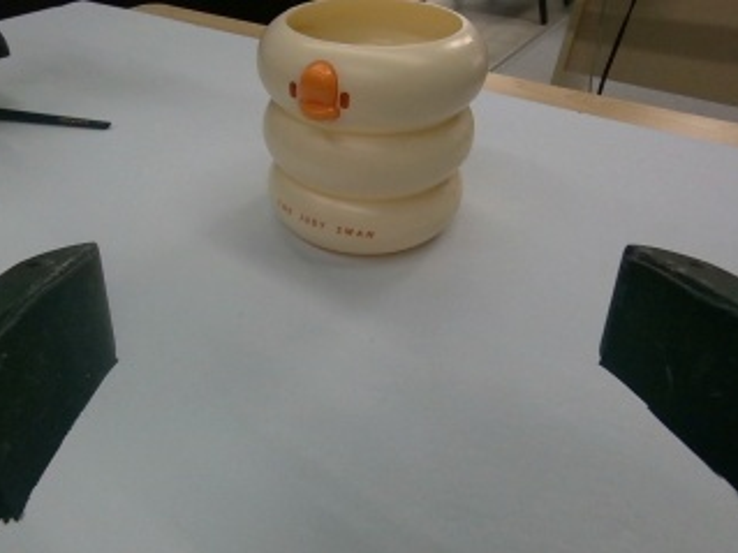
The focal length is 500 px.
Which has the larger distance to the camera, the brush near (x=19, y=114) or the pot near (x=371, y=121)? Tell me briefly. Farther: the brush
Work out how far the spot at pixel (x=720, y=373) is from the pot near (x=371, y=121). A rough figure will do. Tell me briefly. roughly 155 mm
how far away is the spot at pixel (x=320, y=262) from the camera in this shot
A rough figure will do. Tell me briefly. 248 mm.
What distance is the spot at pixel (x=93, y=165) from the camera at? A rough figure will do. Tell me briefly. About 310 mm from the camera.
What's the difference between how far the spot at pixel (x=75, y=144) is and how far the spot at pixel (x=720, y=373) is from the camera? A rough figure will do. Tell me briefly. Roughly 256 mm farther from the camera.
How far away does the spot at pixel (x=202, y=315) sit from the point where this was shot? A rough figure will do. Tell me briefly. Estimated at 217 mm.
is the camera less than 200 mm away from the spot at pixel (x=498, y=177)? No.
